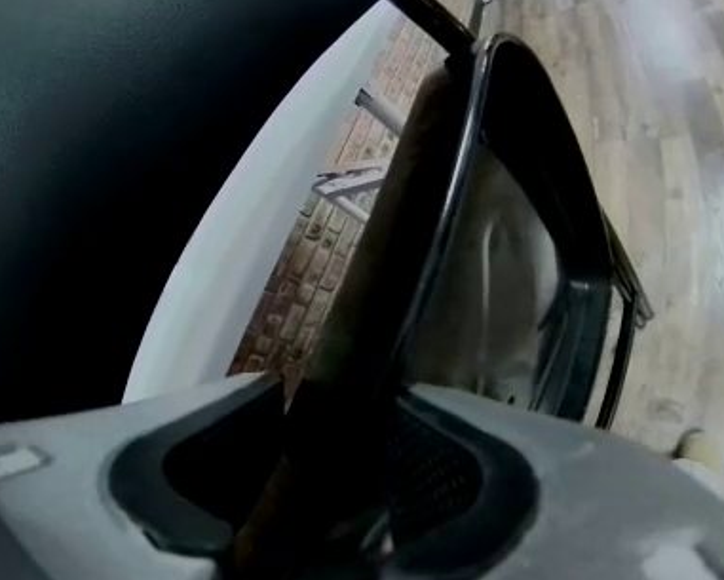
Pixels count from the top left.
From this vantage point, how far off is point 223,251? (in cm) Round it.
Estimated at 16 centimetres.
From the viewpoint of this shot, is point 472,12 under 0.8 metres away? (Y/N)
N
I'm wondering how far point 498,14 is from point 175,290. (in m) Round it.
approx 2.14 metres
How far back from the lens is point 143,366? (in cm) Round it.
I'd say 14 centimetres.
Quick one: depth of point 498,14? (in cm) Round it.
Around 117 centimetres.
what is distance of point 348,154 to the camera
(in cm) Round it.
About 86 centimetres.
